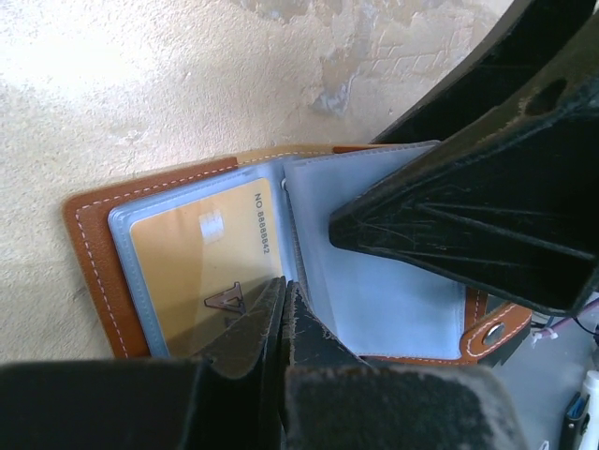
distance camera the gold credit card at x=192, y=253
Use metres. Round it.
Approximately 0.12 metres.
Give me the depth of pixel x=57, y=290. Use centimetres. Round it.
Approximately 11 centimetres.
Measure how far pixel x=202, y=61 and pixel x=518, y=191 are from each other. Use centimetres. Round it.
Approximately 10 centimetres.
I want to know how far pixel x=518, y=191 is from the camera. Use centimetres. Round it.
Approximately 10 centimetres.
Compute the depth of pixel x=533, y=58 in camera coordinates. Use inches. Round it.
Approximately 5 inches.
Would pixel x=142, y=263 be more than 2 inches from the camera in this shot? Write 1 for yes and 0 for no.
1
